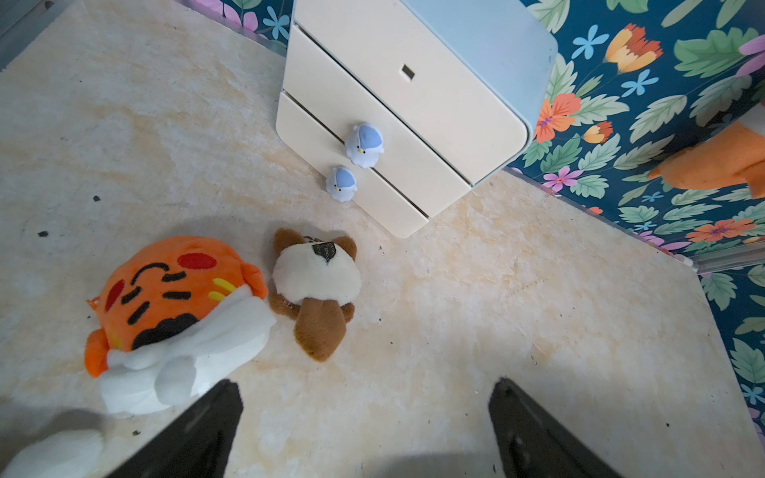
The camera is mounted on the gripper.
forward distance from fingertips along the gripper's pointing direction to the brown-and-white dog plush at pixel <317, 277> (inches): 4
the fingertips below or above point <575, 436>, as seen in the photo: above
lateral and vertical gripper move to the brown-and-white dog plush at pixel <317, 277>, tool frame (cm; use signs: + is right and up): -4, -3
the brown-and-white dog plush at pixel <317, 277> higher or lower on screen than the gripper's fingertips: higher
